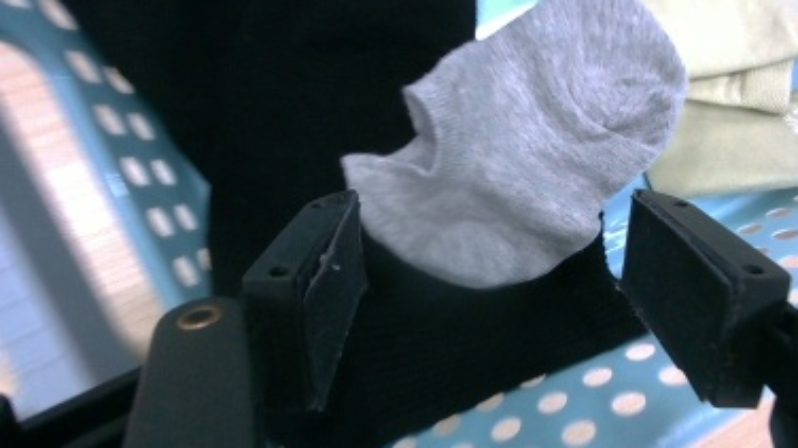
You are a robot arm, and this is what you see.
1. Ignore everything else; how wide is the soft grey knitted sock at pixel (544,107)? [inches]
approximately 3.0 in
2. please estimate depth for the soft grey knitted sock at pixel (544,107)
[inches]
approximately 6.8 in
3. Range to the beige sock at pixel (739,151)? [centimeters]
approximately 18.0 cm
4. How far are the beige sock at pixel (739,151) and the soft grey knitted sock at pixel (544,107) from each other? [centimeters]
approximately 8.1 cm
